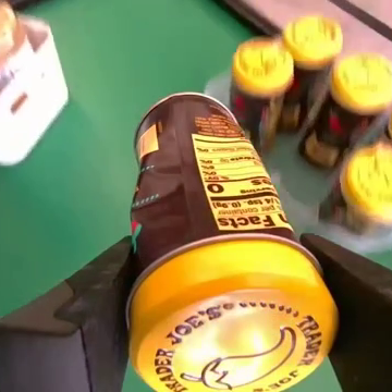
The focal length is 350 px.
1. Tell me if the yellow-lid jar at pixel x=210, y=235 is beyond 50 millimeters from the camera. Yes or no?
yes
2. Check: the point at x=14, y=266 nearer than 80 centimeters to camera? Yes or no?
yes
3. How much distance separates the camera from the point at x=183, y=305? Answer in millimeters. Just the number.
72
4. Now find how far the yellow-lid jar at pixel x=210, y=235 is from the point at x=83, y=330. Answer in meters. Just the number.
0.034
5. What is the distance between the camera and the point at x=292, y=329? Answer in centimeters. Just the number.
8.0
